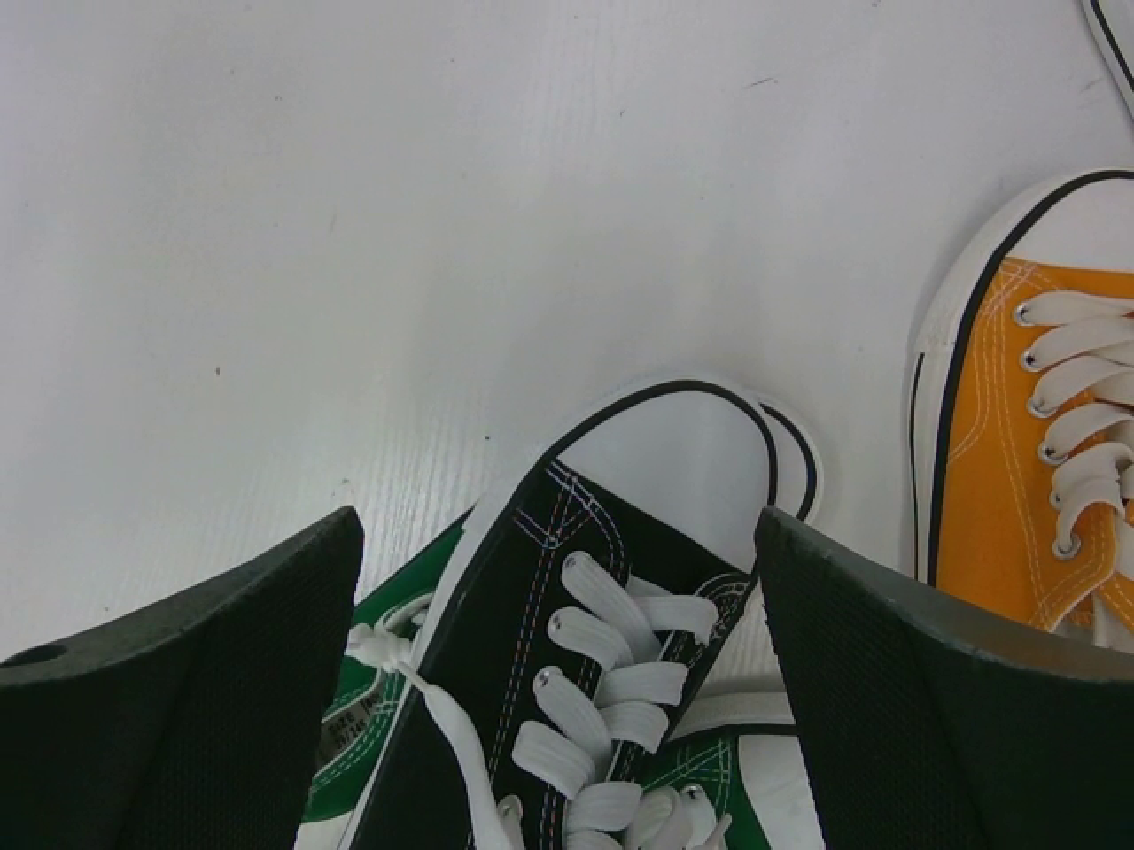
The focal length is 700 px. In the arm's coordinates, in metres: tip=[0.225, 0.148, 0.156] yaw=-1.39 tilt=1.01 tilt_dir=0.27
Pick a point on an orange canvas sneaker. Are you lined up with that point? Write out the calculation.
Orange canvas sneaker: at (1021, 388)
Spot straight below the gripper: (583, 523)
Error right in the picture ≈ 0.150 m
Error up in the picture ≈ 0.046 m
Picture right, in the arm's axes = (cos(yaw), sin(yaw)) = (cos(-1.39), sin(-1.39)) = (0.180, -0.984)
Picture up, in the arm's axes = (-sin(yaw), cos(yaw)) = (0.984, 0.180)
Move = error right · picture right + error up · picture up = 0.150 · (0.180, -0.984) + 0.046 · (0.984, 0.180) = (0.072, -0.139) m
New position = tip + move = (0.225, 0.148) + (0.072, -0.139) = (0.297, 0.009) m
Distance to move = √(0.072² + (-0.139)²) = 0.157 m
Lined up (within 0.02 m)? 0.157 ≥ 0.02, so no
